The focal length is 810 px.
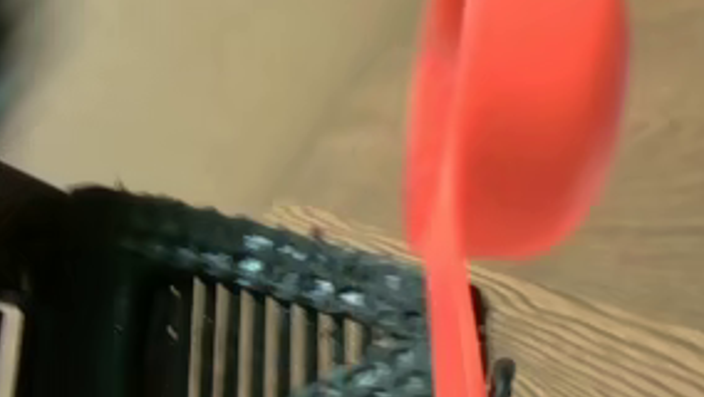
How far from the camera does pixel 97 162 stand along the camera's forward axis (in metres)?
0.875

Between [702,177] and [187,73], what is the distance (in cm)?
61.1

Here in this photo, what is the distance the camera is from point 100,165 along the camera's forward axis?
87.7cm

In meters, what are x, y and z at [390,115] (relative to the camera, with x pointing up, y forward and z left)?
(0.081, 0.789, -0.040)

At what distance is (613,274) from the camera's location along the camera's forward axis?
410 mm

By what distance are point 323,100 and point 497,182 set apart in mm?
838

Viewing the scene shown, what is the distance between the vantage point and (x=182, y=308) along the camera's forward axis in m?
0.142

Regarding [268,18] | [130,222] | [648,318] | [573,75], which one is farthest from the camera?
[268,18]

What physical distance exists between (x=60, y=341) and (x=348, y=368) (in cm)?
5.3

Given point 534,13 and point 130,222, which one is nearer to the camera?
point 534,13

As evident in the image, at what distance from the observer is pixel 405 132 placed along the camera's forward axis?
2.417 feet

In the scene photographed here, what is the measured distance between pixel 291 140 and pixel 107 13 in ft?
0.755

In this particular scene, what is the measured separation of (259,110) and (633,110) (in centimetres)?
52.2

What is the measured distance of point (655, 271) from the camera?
15.21 inches

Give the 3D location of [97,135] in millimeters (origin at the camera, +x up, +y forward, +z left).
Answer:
(64, 867, 248)

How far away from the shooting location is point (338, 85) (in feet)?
3.106

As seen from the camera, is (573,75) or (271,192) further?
(271,192)

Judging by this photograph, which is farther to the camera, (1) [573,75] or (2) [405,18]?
(2) [405,18]

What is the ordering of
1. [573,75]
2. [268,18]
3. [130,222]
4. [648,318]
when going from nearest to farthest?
[573,75] → [130,222] → [648,318] → [268,18]

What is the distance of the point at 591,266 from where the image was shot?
0.428 metres

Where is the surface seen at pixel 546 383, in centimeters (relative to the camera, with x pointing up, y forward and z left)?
(-9.5, 40.6, -10.0)

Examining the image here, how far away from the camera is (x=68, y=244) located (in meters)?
0.152

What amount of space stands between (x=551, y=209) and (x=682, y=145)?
13.54 inches
